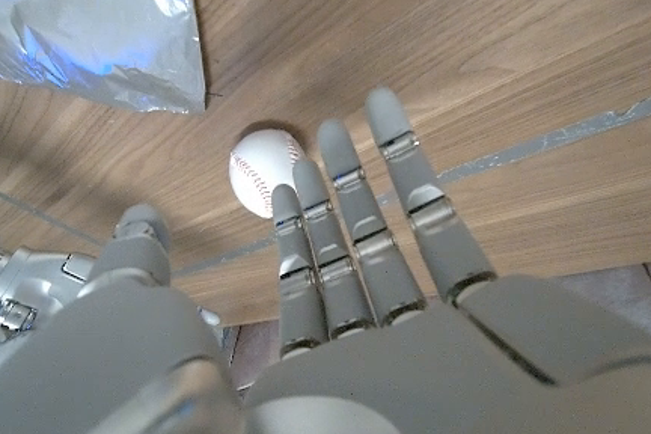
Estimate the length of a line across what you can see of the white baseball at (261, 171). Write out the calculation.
Physical span ≈ 6.7 cm
Endpoints: (238, 200), (290, 135)
Apparent span = √((290 - 238)² + (200 - 135)²) = 83 px
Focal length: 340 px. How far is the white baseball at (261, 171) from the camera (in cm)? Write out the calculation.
Depth = focal length · physical span / apparent span = 340 · 6.7 / 83 = 27.4 cm
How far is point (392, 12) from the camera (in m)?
0.220
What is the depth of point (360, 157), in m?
0.327
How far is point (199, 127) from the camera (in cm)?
32.1
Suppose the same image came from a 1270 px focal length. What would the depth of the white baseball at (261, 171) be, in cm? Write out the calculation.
Depth = focal length · physical span / apparent span = 1270 · 6.7 / 83 = 102.5 cm
